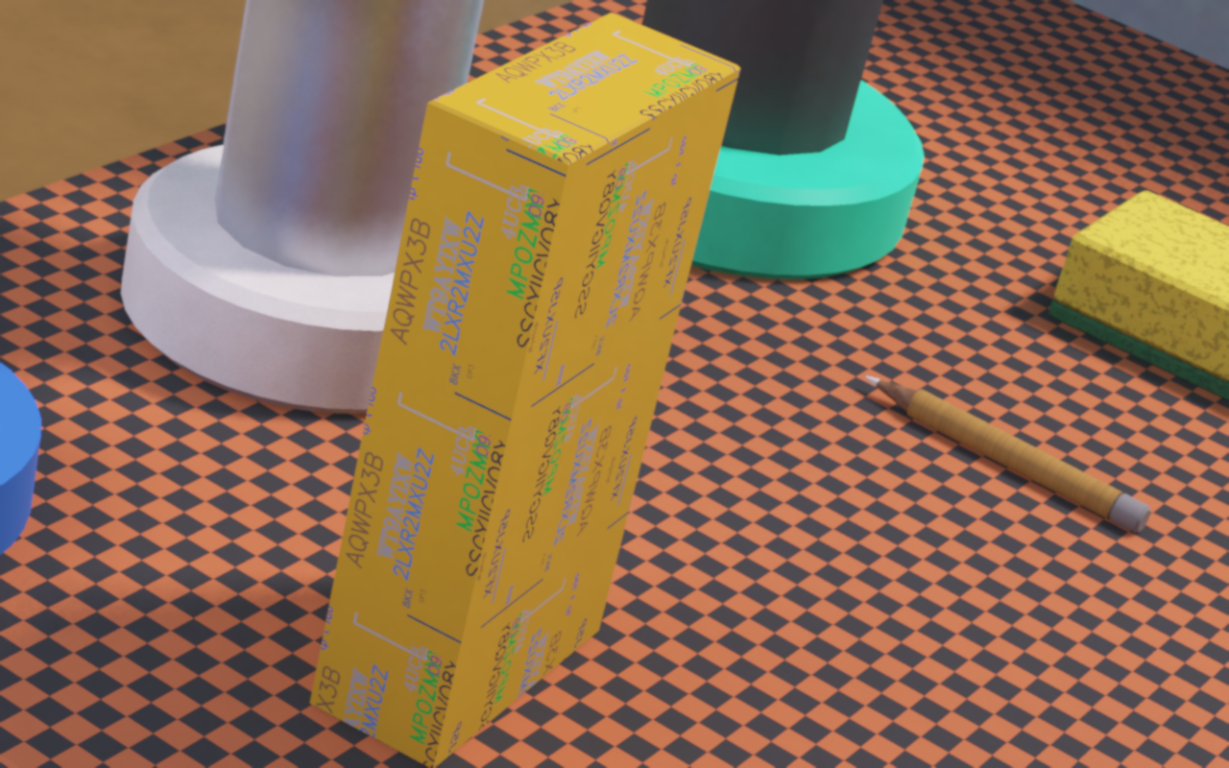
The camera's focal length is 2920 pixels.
* **the surface at (528, 540) / the box located at (518, 377) distance:** 0.062 metres
* **nearest pick (the pen located at (1019, 456), the surface at (525, 428)):** the surface at (525, 428)
* **the surface at (629, 503) ↔ the pen located at (1019, 456) distance:** 0.188 metres
* **line length the surface at (689, 673) to the surface at (525, 428):** 0.128 metres
* **range to the surface at (629, 503):** 0.773 metres
* **the box located at (518, 377) range from camera:** 0.671 metres
* **d(the surface at (1140, 158), the surface at (591, 324)):** 0.521 metres
